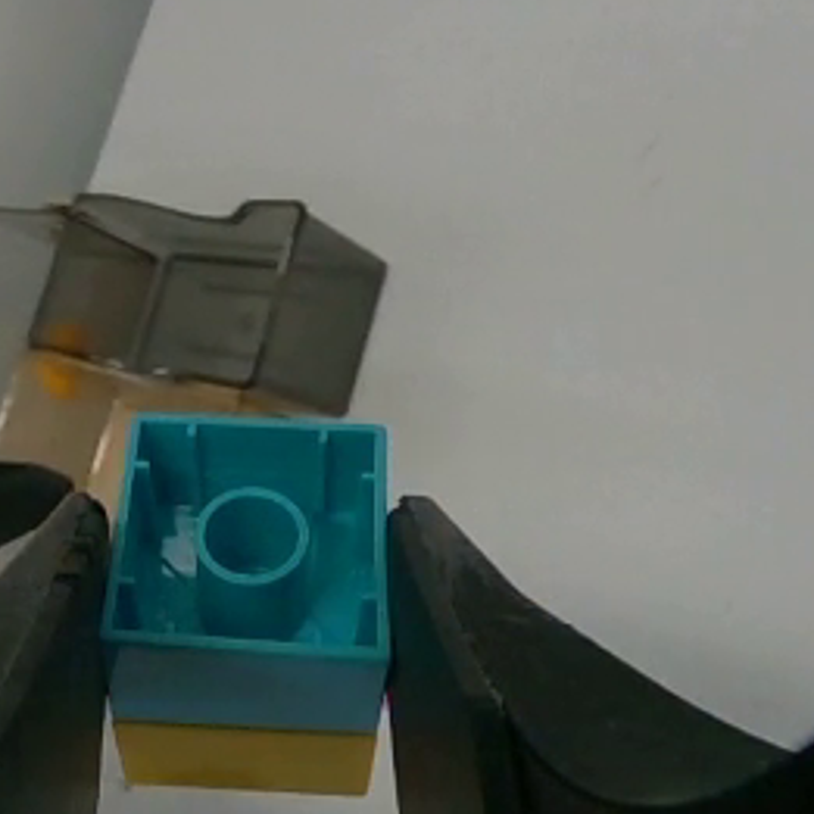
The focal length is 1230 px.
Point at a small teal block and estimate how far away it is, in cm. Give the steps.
Location: (244, 612)
Edges: (241, 724), (258, 419)
Size in the image = √((258 - 241)² + (724 - 419)²) = 305 px
Actual size ≈ 3.6 cm
Depth = focal length × actual size / size in the image = 1230 × 3.6 / 305 = 14.5 cm
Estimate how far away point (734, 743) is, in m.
0.074
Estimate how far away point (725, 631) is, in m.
0.396
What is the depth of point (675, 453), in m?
0.426
